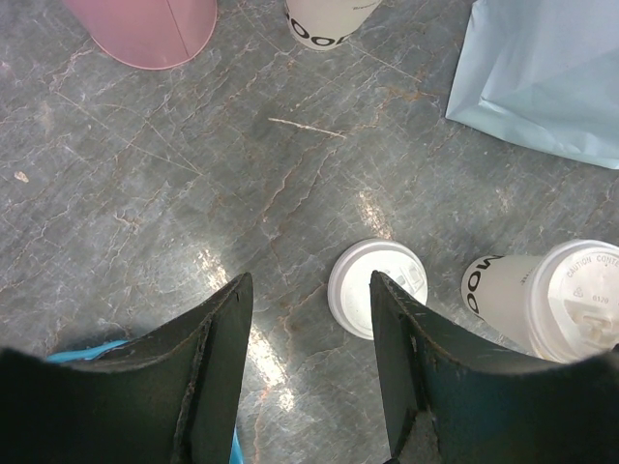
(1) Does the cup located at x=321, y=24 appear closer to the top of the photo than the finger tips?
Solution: yes
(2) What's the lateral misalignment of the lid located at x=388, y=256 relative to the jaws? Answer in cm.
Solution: right 6.4 cm
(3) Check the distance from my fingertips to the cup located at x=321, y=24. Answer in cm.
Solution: 21.4 cm
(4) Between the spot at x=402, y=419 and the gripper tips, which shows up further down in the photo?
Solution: the spot at x=402, y=419
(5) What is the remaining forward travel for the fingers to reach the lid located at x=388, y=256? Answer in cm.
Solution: 11.0 cm
